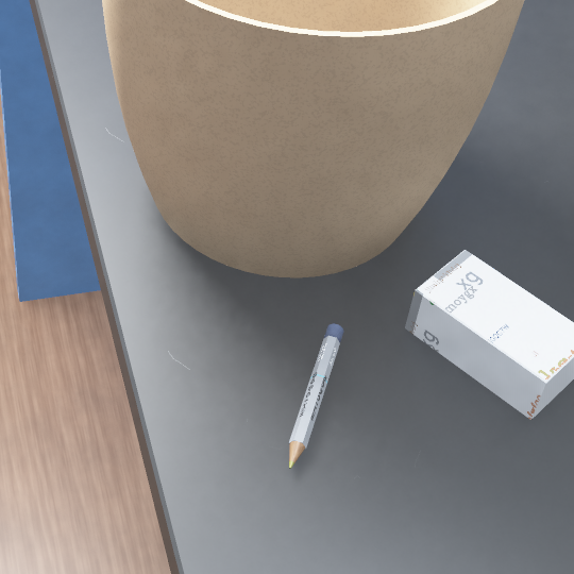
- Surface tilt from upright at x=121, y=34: 3°
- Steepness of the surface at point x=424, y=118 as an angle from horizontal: 85°
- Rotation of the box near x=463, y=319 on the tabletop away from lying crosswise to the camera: 42°
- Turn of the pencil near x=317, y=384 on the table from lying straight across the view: 75°
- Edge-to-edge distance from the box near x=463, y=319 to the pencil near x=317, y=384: 3.7 cm
